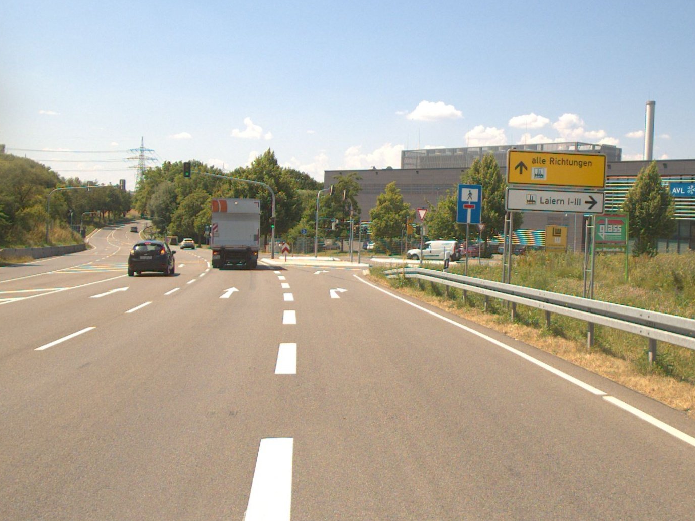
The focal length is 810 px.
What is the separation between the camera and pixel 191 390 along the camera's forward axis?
8652 millimetres

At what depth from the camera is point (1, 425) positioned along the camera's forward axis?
7.00 metres

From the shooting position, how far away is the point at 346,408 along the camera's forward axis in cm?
772

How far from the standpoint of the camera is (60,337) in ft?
43.7

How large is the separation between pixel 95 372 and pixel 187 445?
12.5 ft

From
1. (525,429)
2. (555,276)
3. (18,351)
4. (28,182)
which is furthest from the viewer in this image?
(28,182)

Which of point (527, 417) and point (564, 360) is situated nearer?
point (527, 417)

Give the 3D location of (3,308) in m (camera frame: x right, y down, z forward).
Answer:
(-7.81, 1.04, 18.99)

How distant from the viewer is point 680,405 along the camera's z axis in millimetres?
7712

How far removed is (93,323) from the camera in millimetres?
15585

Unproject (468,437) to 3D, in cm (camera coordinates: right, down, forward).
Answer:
(98, 136, 651)

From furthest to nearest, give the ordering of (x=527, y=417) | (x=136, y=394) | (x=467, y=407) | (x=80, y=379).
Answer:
(x=80, y=379)
(x=136, y=394)
(x=467, y=407)
(x=527, y=417)

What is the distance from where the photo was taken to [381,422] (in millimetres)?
6993

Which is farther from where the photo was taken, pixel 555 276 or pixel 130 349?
pixel 555 276

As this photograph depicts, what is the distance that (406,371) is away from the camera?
9.84 m

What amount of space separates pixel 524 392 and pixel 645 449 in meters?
2.48

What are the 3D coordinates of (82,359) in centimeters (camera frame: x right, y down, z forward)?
(-346, 124, 1087)

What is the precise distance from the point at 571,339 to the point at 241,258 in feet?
104

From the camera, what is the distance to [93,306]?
1954 centimetres

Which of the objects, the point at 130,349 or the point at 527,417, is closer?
the point at 527,417

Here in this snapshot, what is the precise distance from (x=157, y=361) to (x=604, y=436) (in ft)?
20.0

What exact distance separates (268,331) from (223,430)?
294 inches

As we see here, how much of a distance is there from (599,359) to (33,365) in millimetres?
7214
